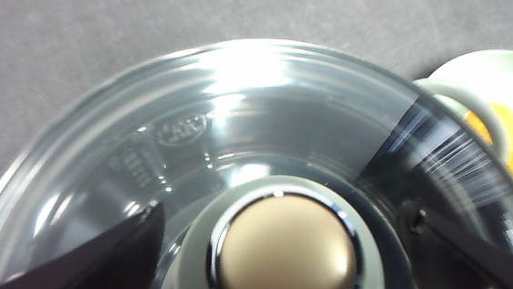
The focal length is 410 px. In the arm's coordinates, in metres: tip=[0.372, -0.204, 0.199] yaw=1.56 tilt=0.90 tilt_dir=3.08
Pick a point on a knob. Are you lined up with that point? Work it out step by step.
Knob: pixel (286, 253)
Spot straight below the gripper: (283, 214)
Error right in the image: about 0.000 m
Error up in the image: about -0.014 m
Image right, in the arm's axes = (cos(yaw), sin(yaw)) = (cos(1.56), sin(1.56)) = (0.011, 1.000)
Image up, in the arm's axes = (-sin(yaw), cos(yaw)) = (-1.000, 0.011)
Move = error right * image right + error up * image up = 0.000 * (0.011, 1.000) + (-0.014) * (-1.000, 0.011) = (0.014, 0.000) m
Target = tip + move = (0.372, -0.204) + (0.014, 0.000) = (0.386, -0.204) m
Length of the move = sqrt(0.014^2 + 0.000^2) = 0.014 m
Lined up (within 0.02 m)? 0.014 < 0.02, so yes
